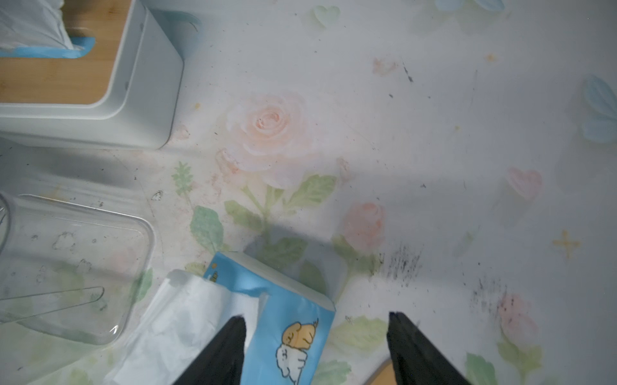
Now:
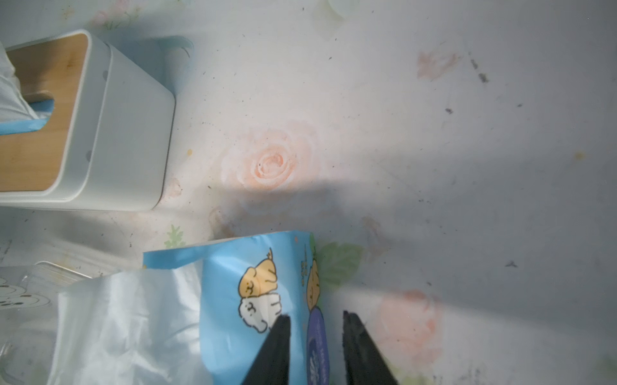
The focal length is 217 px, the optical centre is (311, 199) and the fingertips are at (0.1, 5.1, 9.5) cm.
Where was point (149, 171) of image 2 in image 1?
[162, 115]
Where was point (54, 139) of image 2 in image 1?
[96, 66]
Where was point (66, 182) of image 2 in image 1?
[110, 100]
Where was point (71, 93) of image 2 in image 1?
[116, 33]
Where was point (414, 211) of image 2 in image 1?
[370, 155]
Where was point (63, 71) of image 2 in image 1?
[104, 15]
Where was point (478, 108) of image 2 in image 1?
[407, 96]
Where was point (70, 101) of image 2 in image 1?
[115, 39]
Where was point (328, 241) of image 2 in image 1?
[313, 173]
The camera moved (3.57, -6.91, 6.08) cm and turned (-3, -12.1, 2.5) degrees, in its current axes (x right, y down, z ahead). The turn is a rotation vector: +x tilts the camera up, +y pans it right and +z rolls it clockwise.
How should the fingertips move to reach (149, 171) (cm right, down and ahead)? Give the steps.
Match in image 1: (162, 115)
Lens distortion: small
With the camera's turn undone = (162, 115) rotated by (3, 12.1, -2.5) degrees = (216, 117)
Parallax in x = 216 - 149 = 67 px
Pixels from centre = 216 - 311 = -95 px
Depth = (focal length * move right - pixels from centre * move ahead) / parallax = (217 * 3.57 - (-95) * 6.08) / 67 = (774.69 - (-577.6)) / 67 = 1352.29 / 67 = 20.2 cm
Right of the camera ~ -15.2 cm
Down from the camera ~ -2.4 cm
Offset = (right, down, depth) - fingertips = (-15.2, -2.4, 20.2) - (0.1, 5.1, 9.5) = (-15.3, -7.5, 10.7) cm
If I closed now, would that point be between the fingertips? no
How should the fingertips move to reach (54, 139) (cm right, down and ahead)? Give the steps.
Match in image 1: (96, 66)
Lens distortion: small
With the camera's turn undone = (96, 66) rotated by (3, 12.1, -2.5) degrees = (163, 81)
Parallax in x = 163 - 54 = 109 px
Pixels from centre = 163 - 311 = -148 px
Depth = (focal length * move right - pixels from centre * move ahead) / parallax = (217 * 3.57 - (-148) * 6.08) / 109 = (774.69 - (-899.84)) / 109 = 1674.53 / 109 = 15.4 cm
Right of the camera ~ -18.3 cm
Down from the camera ~ -4.0 cm
Offset = (right, down, depth) - fingertips = (-18.3, -4.0, 15.4) - (0.1, 5.1, 9.5) = (-18.4, -9.1, 5.9) cm
If I closed now, would that point be between the fingertips? no
